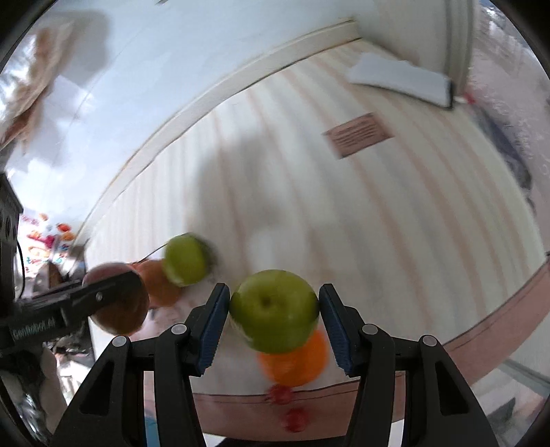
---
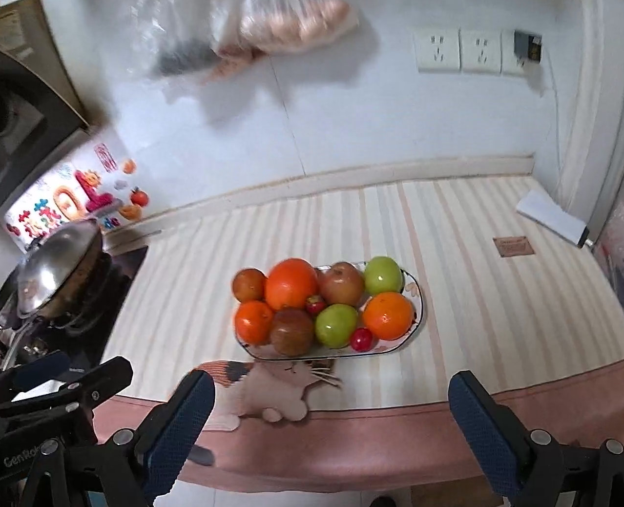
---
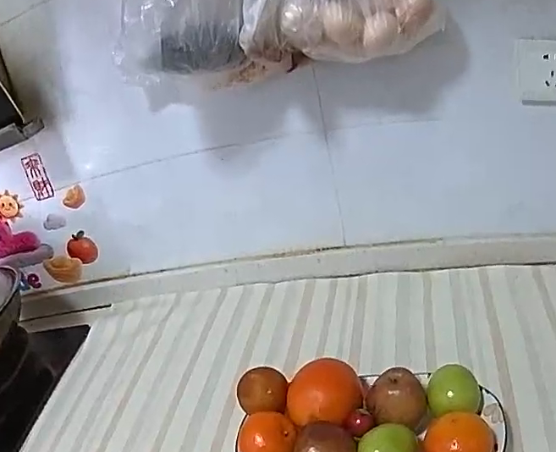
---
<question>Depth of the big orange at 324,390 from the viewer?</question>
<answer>about 0.481 meters</answer>
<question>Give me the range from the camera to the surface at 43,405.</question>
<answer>about 0.687 meters</answer>
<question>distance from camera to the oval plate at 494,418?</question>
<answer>about 0.457 meters</answer>
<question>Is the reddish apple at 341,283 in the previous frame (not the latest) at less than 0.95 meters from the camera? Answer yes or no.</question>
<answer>yes</answer>
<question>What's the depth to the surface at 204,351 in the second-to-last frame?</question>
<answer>about 0.448 meters</answer>
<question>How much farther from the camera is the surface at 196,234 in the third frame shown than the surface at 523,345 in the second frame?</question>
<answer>0.498 meters</answer>
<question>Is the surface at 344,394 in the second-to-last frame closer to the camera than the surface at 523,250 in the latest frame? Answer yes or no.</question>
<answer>yes</answer>
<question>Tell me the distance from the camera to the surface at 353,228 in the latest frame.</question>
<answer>about 0.772 meters</answer>
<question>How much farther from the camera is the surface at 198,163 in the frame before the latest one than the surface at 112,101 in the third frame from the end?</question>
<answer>0.385 meters</answer>
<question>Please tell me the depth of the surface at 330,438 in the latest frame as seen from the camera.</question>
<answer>about 0.430 meters</answer>
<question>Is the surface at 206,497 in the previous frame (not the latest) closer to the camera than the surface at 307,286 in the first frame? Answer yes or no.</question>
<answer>no</answer>
